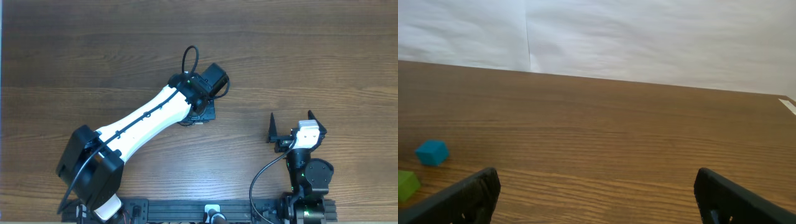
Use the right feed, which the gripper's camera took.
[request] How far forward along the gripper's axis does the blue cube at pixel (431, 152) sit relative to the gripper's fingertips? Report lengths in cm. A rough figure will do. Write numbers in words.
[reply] Sixteen centimetres
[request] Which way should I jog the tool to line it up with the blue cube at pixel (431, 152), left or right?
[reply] Left
